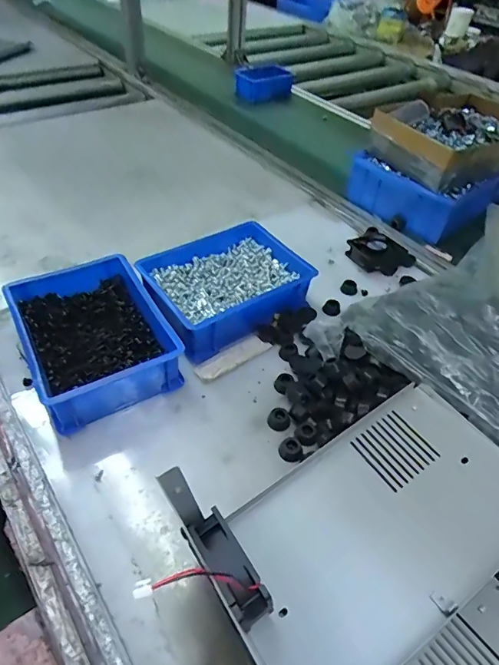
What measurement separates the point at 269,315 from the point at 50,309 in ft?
0.869

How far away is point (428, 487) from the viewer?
15.35 inches

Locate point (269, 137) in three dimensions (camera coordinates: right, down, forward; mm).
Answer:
(61, -606, 1357)

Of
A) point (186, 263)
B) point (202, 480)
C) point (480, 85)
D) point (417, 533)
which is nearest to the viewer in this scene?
point (417, 533)

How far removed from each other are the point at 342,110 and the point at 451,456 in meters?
1.153

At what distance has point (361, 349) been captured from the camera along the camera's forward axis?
0.494m

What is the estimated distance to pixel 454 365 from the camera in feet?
1.491

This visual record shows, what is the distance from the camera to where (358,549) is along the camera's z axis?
0.368 metres

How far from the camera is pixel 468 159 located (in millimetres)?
670

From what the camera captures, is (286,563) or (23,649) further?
(23,649)

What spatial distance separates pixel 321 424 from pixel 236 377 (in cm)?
11.5

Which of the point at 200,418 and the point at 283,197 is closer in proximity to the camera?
the point at 200,418

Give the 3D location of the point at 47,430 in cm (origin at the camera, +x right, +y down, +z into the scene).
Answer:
(-20.9, 10.1, 44.9)

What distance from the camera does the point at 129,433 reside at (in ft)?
1.485

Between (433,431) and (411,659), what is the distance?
0.607 ft

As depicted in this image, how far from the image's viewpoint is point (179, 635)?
33.9 cm

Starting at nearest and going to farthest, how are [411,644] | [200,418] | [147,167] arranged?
1. [411,644]
2. [200,418]
3. [147,167]

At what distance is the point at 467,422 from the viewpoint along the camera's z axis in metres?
0.418

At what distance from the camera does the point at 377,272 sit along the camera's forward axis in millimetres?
658

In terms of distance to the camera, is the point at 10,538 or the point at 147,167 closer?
the point at 10,538

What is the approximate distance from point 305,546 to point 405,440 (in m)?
0.137

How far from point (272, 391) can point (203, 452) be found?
0.111 metres

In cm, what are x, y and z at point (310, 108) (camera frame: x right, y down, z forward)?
(17.5, -64.3, 125.2)
